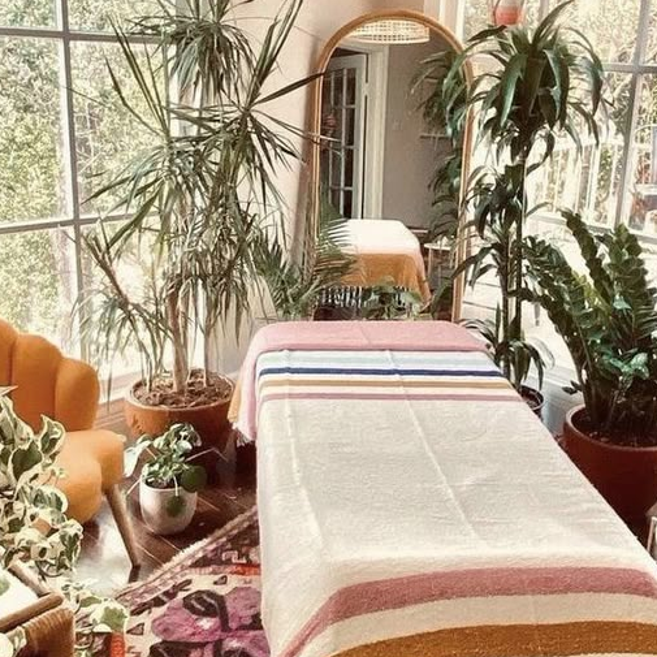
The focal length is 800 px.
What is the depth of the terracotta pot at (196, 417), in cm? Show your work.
Opposite edges: (126, 423), (230, 423)
Physical size ~ 35.3 cm
Size in the image = 230 - 126 = 104 px
Distance from the camera = focal length * physical size / size in the image = 800 * 35.3 / 104 = 271.5 cm
